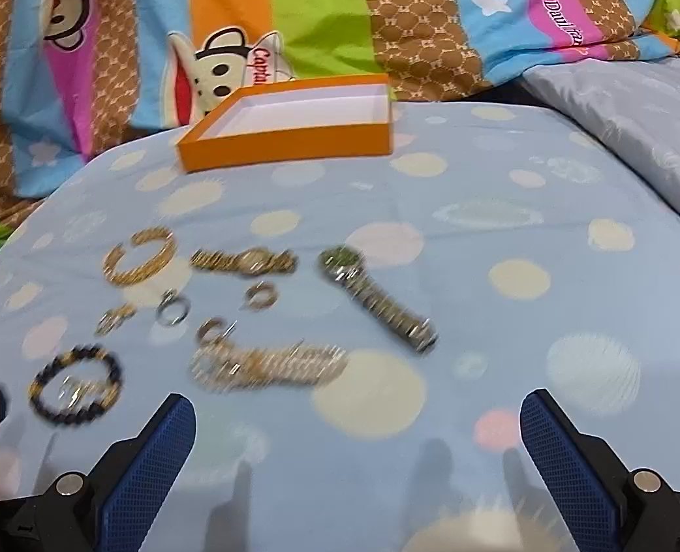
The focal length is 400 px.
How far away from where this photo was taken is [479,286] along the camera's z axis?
0.211 meters

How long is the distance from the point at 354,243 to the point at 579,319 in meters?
0.140

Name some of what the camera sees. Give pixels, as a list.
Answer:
- pearl bracelet [267, 363]

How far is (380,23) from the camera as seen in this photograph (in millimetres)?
524

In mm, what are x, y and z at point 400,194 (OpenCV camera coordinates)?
(44, -60, 293)

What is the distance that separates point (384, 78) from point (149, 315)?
42.1cm

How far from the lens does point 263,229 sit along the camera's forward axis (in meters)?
0.279

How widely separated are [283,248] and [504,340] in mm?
146

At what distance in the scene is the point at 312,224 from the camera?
27.5cm

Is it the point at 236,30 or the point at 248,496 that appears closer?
the point at 248,496

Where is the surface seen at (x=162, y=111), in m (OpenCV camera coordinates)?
(-0.285, -0.263, 0.564)

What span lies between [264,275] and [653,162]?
327 millimetres

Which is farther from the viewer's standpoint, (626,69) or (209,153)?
(626,69)

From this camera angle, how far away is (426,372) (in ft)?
0.570

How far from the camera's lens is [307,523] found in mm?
129

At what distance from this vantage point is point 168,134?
50.3cm

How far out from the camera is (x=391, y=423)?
15.7cm

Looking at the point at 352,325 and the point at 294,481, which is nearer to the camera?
the point at 294,481
